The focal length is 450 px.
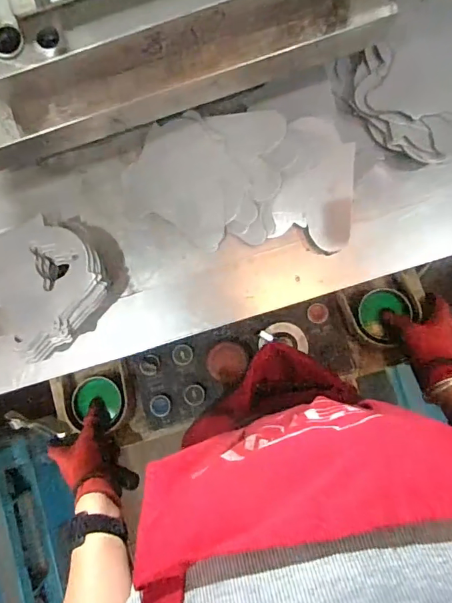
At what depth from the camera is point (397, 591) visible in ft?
0.664

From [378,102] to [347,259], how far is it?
183mm

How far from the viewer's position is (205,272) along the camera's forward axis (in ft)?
1.864

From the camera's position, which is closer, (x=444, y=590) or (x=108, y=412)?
(x=444, y=590)

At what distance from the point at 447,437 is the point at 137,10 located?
0.411 m

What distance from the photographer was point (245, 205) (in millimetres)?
546

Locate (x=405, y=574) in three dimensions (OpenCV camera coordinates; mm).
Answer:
(82, 125, 207)

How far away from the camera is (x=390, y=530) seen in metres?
0.219

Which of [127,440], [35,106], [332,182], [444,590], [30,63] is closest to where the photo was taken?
[444,590]

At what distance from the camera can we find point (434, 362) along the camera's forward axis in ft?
1.722

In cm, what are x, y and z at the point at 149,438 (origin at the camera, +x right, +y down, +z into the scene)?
(-10.6, 19.0, 62.0)

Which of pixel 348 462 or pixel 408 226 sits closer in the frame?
pixel 348 462

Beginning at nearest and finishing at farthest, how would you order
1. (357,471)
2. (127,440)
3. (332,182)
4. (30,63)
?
(357,471), (30,63), (332,182), (127,440)

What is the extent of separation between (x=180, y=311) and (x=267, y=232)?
0.147 metres

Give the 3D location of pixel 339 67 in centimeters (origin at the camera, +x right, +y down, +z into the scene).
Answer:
(13.8, -28.5, 55.7)

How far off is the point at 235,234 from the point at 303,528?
1.259 ft

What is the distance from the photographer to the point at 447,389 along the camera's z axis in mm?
516

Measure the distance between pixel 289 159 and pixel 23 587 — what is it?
0.925 metres

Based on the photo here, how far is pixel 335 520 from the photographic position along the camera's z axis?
8.90 inches

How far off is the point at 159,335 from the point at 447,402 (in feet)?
1.149

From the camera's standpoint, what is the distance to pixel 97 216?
0.562 metres

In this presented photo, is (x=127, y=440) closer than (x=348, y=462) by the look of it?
No

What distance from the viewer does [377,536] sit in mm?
219
